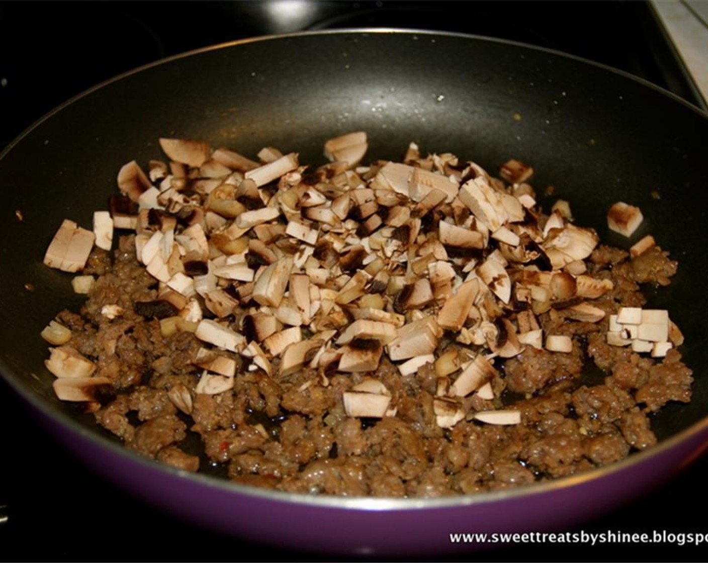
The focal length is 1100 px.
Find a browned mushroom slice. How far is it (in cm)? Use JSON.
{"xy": [368, 332], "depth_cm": 38.3}
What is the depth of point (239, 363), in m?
0.392
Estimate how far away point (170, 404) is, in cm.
38.0
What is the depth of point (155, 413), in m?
0.379
